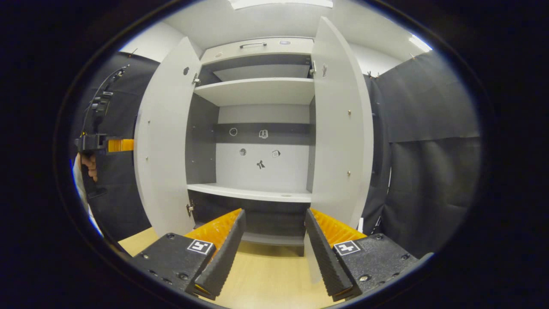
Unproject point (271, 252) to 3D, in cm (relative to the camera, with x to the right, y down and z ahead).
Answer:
(-2.1, 55.7, 55.9)

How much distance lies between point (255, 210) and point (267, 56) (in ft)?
2.71

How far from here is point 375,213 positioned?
0.90 metres

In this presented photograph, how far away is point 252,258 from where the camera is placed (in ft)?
1.72

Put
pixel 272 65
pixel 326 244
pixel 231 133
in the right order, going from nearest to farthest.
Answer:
pixel 326 244, pixel 272 65, pixel 231 133

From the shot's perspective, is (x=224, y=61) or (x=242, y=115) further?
(x=242, y=115)

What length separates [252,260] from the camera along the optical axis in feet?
1.70

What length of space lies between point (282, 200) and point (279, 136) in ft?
1.29

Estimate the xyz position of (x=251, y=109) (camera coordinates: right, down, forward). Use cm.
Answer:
(-12.9, -30.3, 70.9)

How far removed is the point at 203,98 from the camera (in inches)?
21.04

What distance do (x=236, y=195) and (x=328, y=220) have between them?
39.4cm

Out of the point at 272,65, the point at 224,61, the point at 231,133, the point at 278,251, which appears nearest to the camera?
the point at 224,61

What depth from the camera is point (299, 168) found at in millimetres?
706

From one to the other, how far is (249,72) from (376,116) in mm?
955

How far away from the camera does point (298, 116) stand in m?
0.67

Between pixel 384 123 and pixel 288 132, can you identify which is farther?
pixel 384 123

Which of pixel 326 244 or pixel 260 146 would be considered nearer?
pixel 326 244

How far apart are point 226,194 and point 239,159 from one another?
13.03 inches

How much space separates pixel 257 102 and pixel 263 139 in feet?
0.73

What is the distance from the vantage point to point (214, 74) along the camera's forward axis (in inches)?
21.09

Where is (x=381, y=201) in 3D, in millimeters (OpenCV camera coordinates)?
(913, 419, 867)

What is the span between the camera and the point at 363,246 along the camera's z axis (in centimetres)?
6.1

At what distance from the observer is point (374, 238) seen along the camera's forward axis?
65mm
